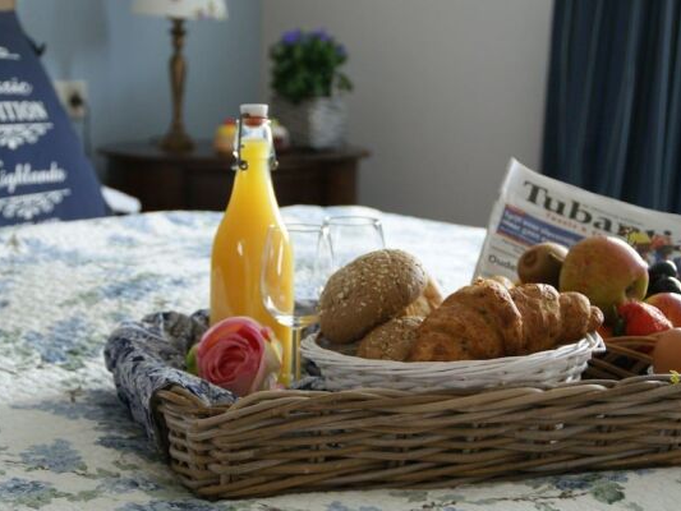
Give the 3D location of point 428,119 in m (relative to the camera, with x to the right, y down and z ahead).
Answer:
(0.28, -0.43, 3.44)

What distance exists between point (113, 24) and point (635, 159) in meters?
1.56

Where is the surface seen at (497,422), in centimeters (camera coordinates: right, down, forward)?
(12, 12, 81)

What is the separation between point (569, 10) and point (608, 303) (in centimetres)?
206

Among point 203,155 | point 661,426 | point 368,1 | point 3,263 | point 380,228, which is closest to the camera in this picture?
point 661,426

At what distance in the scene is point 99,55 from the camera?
319 cm

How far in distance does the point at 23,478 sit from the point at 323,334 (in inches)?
10.8

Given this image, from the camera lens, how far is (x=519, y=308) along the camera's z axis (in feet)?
2.85

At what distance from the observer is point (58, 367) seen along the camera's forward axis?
1.20 metres

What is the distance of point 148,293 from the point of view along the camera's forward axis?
1.52m

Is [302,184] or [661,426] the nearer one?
[661,426]

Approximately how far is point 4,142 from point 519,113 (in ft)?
5.47

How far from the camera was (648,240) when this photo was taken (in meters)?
1.21

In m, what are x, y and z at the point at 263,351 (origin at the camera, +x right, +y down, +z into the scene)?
(-0.07, 0.09, 0.97)

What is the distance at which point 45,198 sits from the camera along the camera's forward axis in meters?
2.09

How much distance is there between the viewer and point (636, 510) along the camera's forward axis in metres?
0.80

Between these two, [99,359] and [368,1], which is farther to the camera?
[368,1]

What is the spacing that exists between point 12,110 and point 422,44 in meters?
1.65

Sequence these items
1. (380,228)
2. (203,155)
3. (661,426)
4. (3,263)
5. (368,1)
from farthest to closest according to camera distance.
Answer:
(368,1)
(203,155)
(3,263)
(380,228)
(661,426)

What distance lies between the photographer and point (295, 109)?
318 centimetres

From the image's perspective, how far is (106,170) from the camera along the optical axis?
3.25 metres

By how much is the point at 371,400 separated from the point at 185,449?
6.4 inches

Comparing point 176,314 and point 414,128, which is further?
point 414,128
